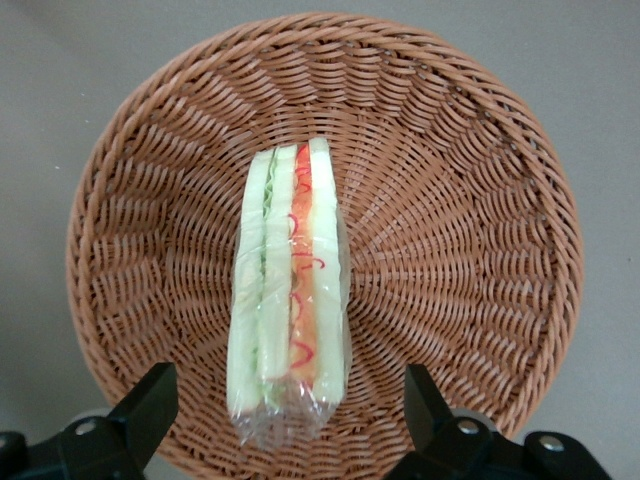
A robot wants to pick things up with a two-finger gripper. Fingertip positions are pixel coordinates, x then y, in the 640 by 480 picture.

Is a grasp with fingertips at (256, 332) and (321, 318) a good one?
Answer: No

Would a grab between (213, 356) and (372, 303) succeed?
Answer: Yes

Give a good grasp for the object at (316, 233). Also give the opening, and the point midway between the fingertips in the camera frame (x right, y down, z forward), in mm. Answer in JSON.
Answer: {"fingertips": [[218, 314], [362, 312]], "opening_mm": 65, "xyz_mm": [-15, 31, 175]}

